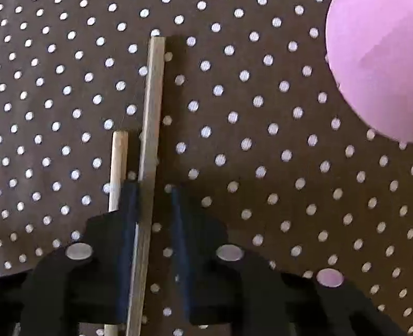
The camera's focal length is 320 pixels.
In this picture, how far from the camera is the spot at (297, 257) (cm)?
The picture puts the spot at (297, 257) at a depth of 11.6 centimeters.

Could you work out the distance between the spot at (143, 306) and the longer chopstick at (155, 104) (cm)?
distance from the spot at (143, 306) to the longer chopstick at (155, 104) is roughly 8.1 centimeters

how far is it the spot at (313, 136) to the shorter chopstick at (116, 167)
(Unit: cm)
The segment joining the spot at (313, 136) and the shorter chopstick at (116, 167) has a length of 7.4 centimeters.

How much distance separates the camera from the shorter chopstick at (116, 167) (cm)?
Relative to the camera, the shorter chopstick at (116, 167) sits at a depth of 12.0 centimeters.

